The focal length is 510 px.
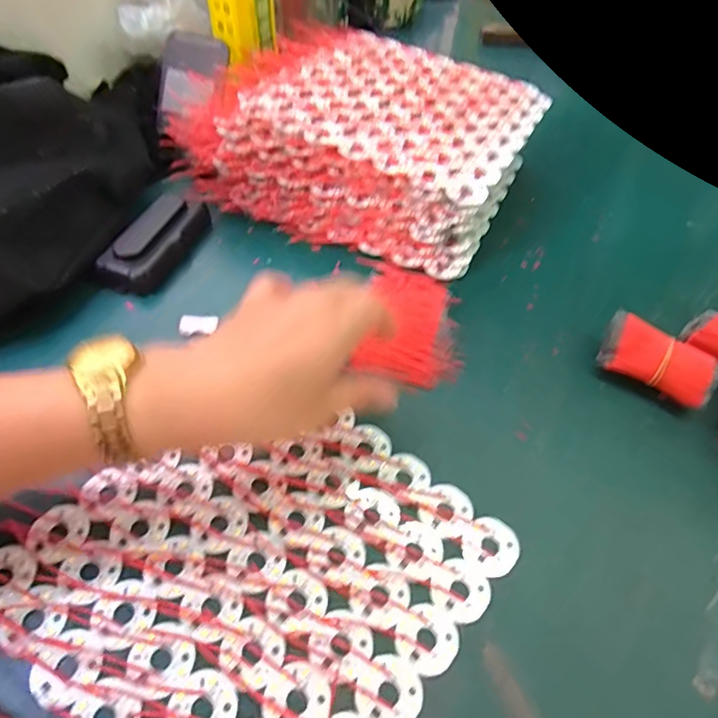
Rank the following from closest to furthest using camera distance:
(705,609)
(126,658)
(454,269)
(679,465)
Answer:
(126,658) < (705,609) < (679,465) < (454,269)

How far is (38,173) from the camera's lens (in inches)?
14.38

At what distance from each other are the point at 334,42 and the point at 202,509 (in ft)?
1.555

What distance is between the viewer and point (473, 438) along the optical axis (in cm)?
33.0

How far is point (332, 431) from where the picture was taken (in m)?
0.327

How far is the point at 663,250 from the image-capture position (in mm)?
464

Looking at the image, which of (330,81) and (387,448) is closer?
(387,448)

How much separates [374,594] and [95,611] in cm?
14.3

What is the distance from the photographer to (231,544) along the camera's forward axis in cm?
28.2

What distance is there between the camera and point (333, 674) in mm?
246

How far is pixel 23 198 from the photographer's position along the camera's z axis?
0.358 metres

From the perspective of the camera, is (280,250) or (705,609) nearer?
(705,609)

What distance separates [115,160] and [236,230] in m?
0.110

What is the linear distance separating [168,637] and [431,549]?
14.3 centimetres

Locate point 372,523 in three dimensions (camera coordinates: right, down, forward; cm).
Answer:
(0.8, 9.5, 29.2)

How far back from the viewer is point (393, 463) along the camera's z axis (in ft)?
1.040

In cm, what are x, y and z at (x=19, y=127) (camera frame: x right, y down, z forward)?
(-24.0, -16.3, 35.8)

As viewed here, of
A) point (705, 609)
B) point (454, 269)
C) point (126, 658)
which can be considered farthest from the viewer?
point (454, 269)

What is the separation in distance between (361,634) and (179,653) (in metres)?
0.090

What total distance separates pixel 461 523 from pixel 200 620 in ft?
0.492

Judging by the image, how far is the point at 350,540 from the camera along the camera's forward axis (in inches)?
11.27

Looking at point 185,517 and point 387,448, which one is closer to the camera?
point 185,517

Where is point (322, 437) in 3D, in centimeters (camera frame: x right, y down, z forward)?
(-2.3, 5.0, 32.4)
